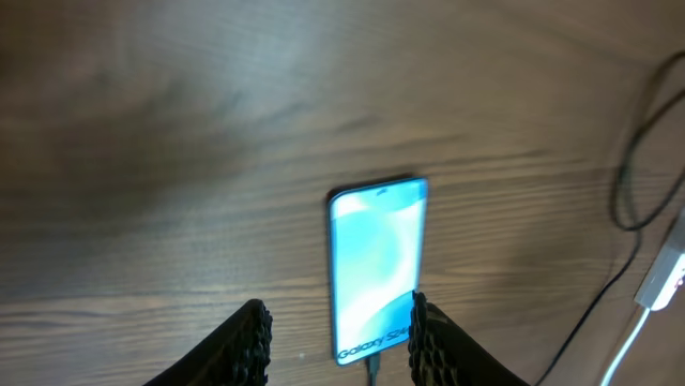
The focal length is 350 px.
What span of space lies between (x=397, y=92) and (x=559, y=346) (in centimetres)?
47.2

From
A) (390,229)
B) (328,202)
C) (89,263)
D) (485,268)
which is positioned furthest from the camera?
(485,268)

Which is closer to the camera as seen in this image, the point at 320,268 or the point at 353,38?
the point at 353,38

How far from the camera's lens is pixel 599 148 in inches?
13.77

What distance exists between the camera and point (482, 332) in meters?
0.38

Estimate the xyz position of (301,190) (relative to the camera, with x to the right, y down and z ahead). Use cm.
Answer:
(-2.7, -0.2, 22.0)

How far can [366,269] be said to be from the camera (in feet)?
0.84

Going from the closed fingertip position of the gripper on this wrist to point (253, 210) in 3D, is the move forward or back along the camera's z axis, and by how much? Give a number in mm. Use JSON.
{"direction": "forward", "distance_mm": 116}

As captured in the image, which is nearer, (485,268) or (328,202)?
(328,202)

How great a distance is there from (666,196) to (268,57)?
0.55 metres

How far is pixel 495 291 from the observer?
36.1 cm

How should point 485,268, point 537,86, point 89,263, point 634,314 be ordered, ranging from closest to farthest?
point 89,263 < point 537,86 < point 485,268 < point 634,314

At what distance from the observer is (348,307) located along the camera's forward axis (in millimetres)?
264

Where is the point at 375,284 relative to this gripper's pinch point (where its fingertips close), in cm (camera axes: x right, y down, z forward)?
(2.5, 3.6, 17.2)

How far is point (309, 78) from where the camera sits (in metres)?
0.20

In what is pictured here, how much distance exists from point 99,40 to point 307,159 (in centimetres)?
11.6

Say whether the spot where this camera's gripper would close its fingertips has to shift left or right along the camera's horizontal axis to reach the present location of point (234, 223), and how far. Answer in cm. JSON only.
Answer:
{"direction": "left", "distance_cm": 6.4}

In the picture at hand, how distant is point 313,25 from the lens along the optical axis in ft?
0.61

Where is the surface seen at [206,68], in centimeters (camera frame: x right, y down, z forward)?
(-6.8, -6.2, 17.2)

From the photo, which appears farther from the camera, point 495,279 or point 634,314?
point 634,314

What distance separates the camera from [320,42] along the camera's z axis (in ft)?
0.63

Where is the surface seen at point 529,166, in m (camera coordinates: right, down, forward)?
(0.167, -0.024, 0.311)

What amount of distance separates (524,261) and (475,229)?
0.10m

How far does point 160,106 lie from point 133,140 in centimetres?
2.1

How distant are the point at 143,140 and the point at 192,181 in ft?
0.10

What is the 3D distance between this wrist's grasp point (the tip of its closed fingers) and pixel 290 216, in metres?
0.13

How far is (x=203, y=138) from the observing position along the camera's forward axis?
0.18 m
